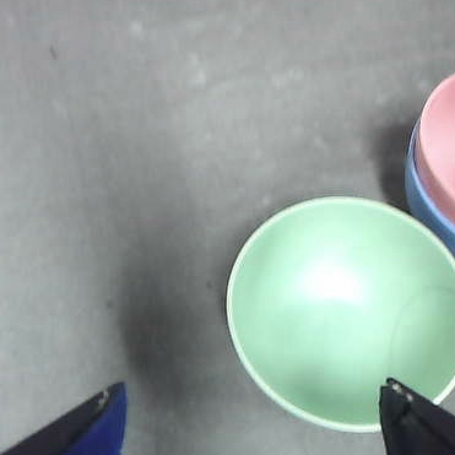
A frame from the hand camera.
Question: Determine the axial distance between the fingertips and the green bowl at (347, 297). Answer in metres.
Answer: Close to 0.269 m.

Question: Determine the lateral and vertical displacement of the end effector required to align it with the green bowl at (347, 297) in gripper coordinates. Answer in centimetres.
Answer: Shift 6.9 cm right and 8.0 cm down.

